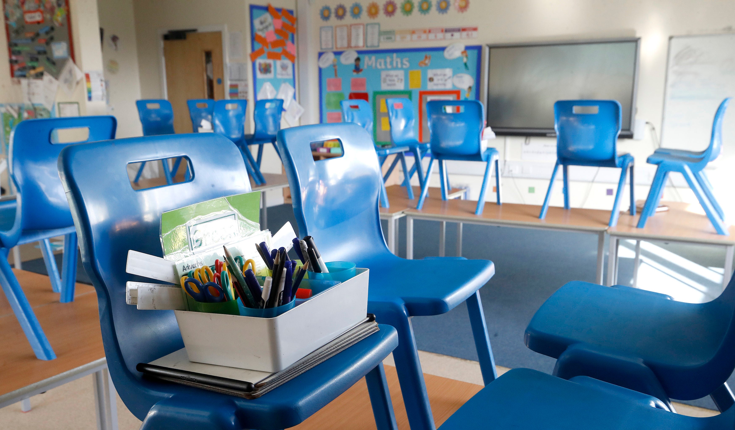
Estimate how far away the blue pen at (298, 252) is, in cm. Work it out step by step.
Opposite edges: (295, 237), (303, 264)
Actual size across the line of sight ≈ 4.3 cm
Size in pixels = sqrt((303 - 295)^2 + (264 - 237)^2) = 28 px
Focal length ≈ 560 px
Distance = focal length * actual size / size in pixels = 560 * 4.3 / 28 = 86.0 cm
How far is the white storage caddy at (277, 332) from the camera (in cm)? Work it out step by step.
Opposite edges: (186, 348), (367, 307)
Actual size across the line of sight ≈ 23.7 cm
Size in pixels = sqrt((367 - 186)^2 + (348 - 307)^2) = 186 px
Distance = focal length * actual size / size in pixels = 560 * 23.7 / 186 = 71.4 cm
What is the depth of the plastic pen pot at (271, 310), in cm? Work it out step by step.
Opposite edges: (237, 305), (294, 305)
Actual size across the line of sight ≈ 7.1 cm
Size in pixels = 294 - 237 = 57 px
Distance = focal length * actual size / size in pixels = 560 * 7.1 / 57 = 69.8 cm
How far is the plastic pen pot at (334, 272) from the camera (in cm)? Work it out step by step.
Opposite edges: (308, 271), (355, 274)
Actual size across the line of sight ≈ 7.2 cm
Size in pixels = sqrt((355 - 308)^2 + (274 - 271)^2) = 47 px
Distance = focal length * actual size / size in pixels = 560 * 7.2 / 47 = 85.8 cm
